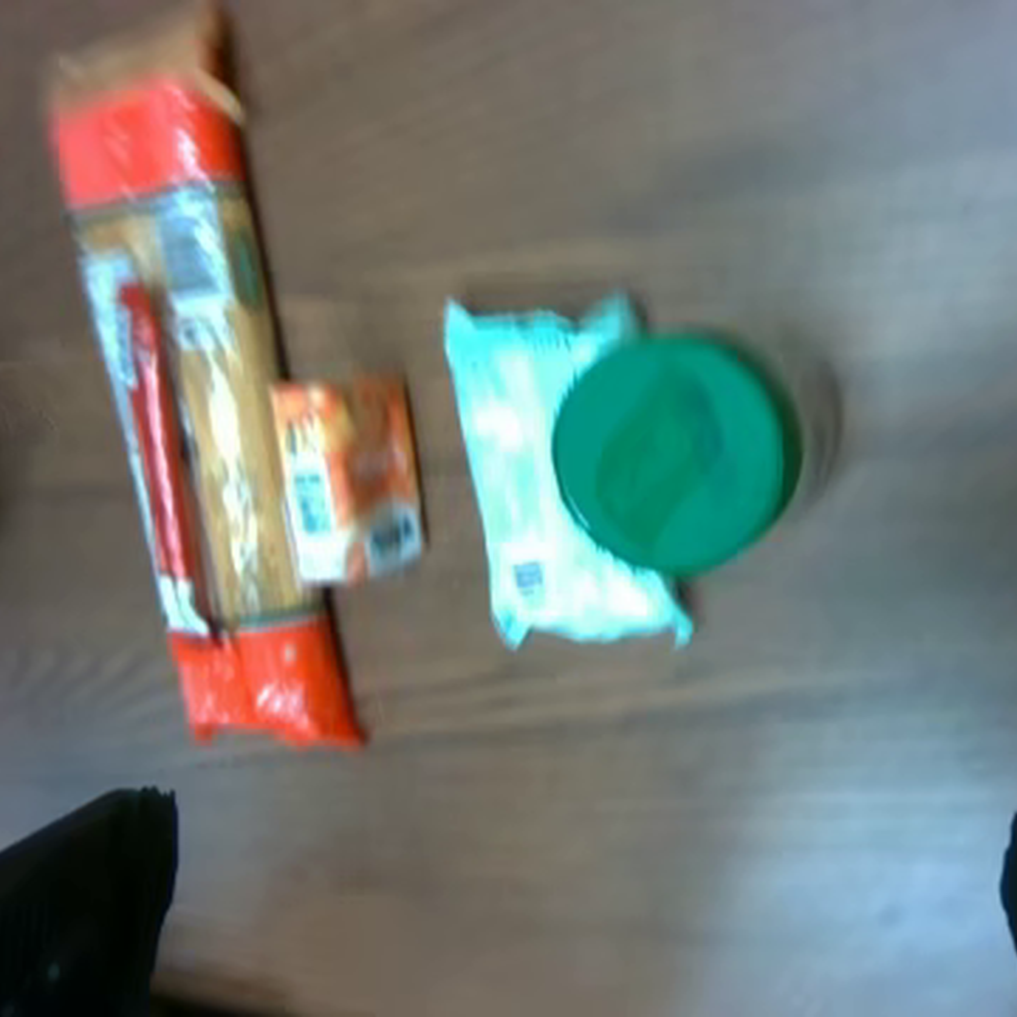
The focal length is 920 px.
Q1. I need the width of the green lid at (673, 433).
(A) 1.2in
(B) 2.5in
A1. B

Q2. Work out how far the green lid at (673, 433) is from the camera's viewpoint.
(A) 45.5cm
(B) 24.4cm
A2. B

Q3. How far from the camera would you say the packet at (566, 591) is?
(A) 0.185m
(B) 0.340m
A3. B

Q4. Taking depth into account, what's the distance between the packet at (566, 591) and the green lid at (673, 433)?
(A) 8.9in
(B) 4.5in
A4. B

